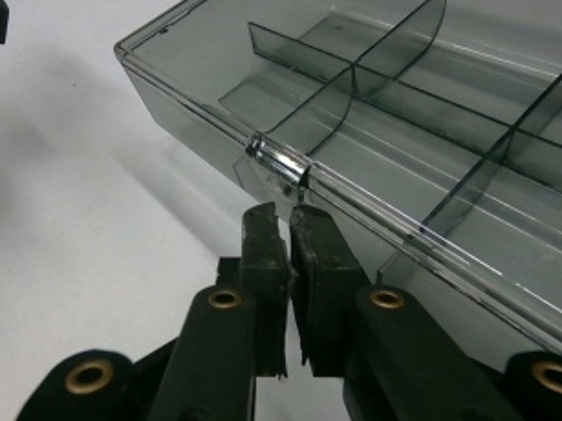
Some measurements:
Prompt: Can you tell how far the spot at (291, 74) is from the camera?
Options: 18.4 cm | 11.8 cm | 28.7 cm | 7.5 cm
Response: 18.4 cm

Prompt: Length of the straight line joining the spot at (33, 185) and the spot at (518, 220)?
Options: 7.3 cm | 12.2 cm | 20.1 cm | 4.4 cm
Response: 20.1 cm

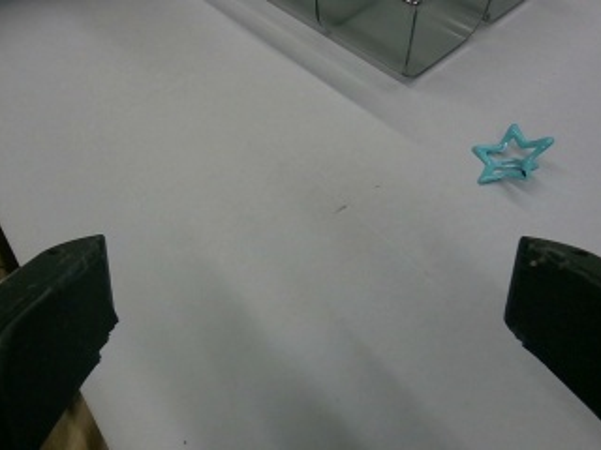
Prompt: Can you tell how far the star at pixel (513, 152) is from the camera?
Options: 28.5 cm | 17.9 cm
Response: 17.9 cm

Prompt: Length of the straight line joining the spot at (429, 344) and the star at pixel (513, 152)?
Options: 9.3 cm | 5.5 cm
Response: 9.3 cm

